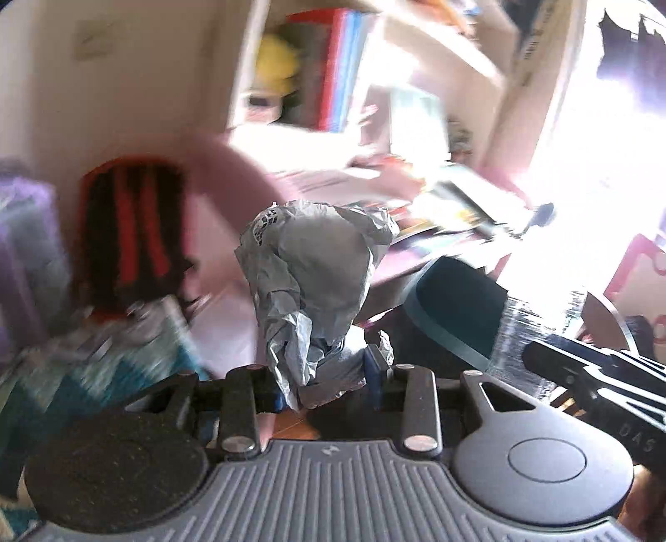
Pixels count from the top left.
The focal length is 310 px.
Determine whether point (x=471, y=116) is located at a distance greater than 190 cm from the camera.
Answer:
No
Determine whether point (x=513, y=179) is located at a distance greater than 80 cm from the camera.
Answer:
Yes
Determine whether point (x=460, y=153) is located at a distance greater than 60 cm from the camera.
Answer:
Yes
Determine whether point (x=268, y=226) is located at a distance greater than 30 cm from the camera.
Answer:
No
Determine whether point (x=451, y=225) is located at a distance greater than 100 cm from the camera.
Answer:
No
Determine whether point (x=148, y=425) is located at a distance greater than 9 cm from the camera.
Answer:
No
